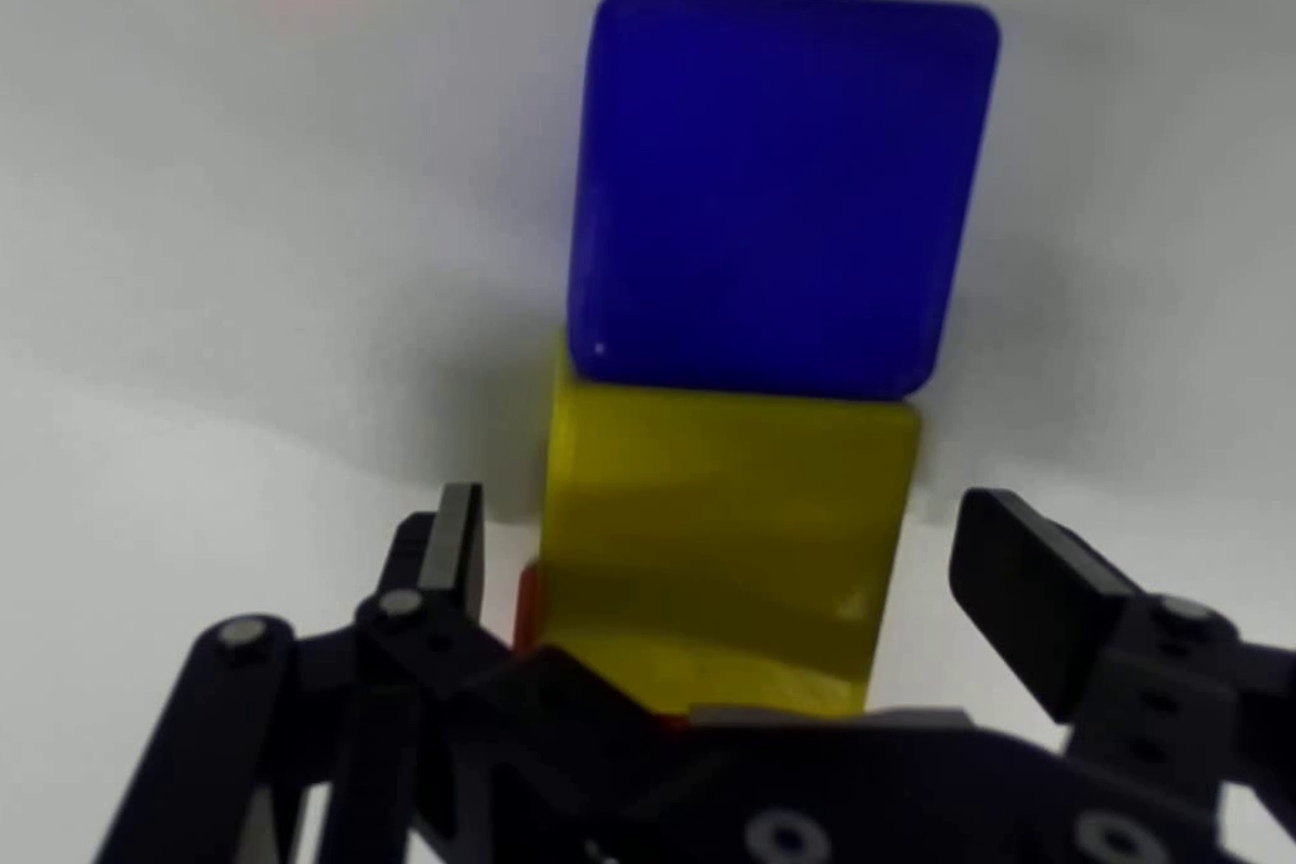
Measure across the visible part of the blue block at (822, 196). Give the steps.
Physical span ≈ 4.9 cm
Opposite edges: (578, 179), (966, 206)
Span in the image = sqrt((966 - 578)^2 + (206 - 179)^2) = 389 px
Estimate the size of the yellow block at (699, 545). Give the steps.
Physical span ≈ 4.9 cm
Opposite edges: (544, 521), (888, 575)
Span in the image = sqrt((888 - 544)^2 + (575 - 521)^2) = 348 px
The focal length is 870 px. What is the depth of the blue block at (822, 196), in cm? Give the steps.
Depth = focal length * physical span / span in the image = 870 * 4.9 / 389 = 11.0 cm
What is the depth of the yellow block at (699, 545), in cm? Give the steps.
Depth = focal length * physical span / span in the image = 870 * 4.9 / 348 = 12.2 cm
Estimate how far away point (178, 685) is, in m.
0.098
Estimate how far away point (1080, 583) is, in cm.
12.1
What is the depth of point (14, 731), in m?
0.190
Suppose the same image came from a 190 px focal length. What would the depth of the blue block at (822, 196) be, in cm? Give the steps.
Depth = focal length * physical span / span in the image = 190 * 4.9 / 389 = 2.4 cm
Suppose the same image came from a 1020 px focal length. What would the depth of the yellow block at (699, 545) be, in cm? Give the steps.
Depth = focal length * physical span / span in the image = 1020 * 4.9 / 348 = 14.4 cm
